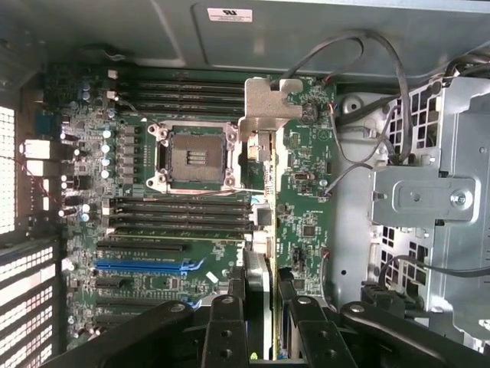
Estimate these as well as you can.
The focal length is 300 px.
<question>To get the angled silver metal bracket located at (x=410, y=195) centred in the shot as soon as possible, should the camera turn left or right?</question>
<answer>right</answer>
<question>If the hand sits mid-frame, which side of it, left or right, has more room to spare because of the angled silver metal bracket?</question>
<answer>left</answer>
